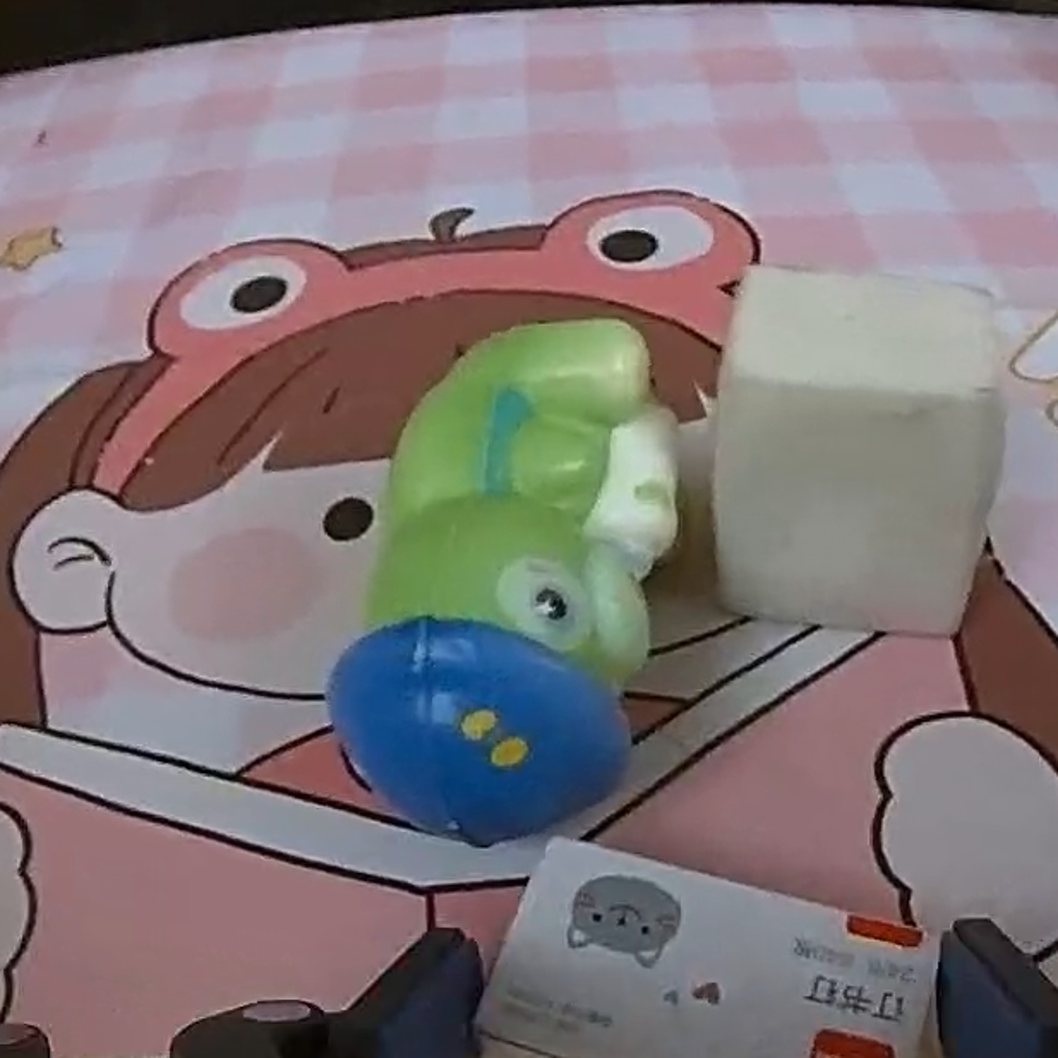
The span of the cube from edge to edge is 42 millimeters.
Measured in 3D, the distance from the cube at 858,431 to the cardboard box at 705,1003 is 82 millimeters.
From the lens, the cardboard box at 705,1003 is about 151 millimeters away.
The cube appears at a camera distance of 181 millimeters.
